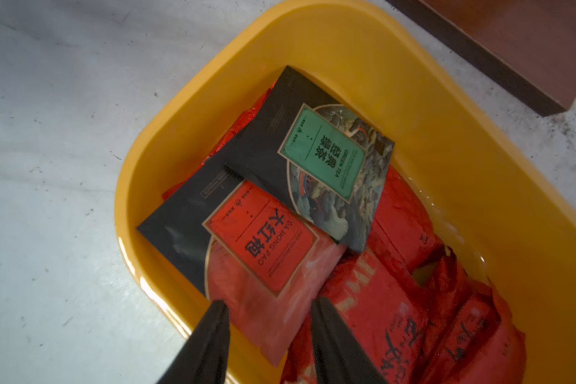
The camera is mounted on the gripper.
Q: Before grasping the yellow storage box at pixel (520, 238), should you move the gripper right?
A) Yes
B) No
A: A
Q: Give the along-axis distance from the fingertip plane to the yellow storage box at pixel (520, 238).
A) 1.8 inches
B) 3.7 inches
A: A
